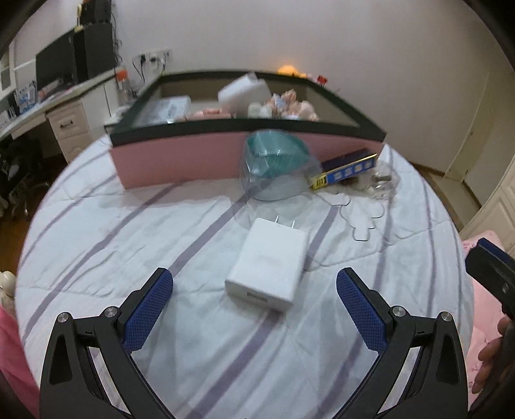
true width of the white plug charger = 0.036 m
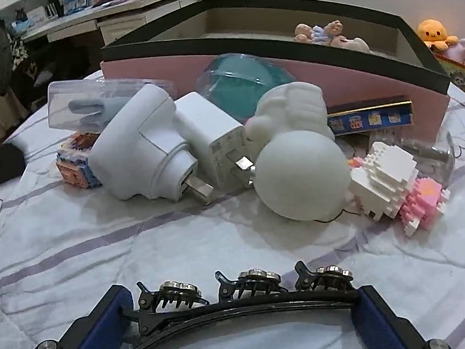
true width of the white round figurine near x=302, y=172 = 0.044 m
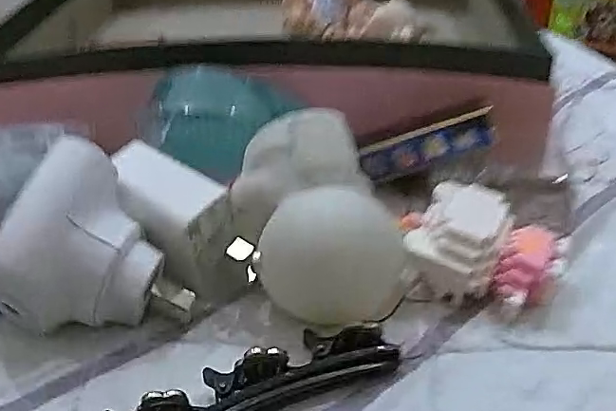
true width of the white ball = 0.044 m
